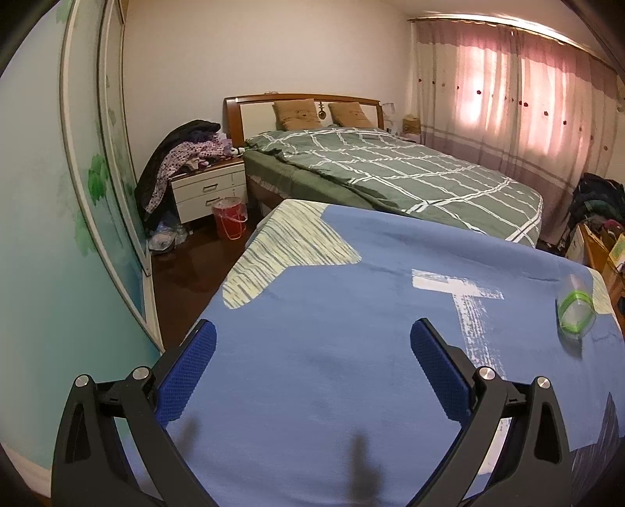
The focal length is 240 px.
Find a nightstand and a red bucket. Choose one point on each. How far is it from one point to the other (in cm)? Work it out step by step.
Nightstand: at (209, 189), depth ≈ 160.1 cm
Red bucket: at (231, 217), depth ≈ 156.1 cm
Offset in the image plane ≈ 29.4 cm
Depth offset = 160.1 - 156.1 = 4.0 cm
Distance = sqrt(offset in the image plane^2 + depth offset^2) = sqrt(29.4^2 + 4.0^2) = 29.7 cm
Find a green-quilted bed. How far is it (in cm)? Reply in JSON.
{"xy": [391, 172], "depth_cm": 119.5}
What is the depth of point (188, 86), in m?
1.423
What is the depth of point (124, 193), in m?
1.081
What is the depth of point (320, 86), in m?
2.027
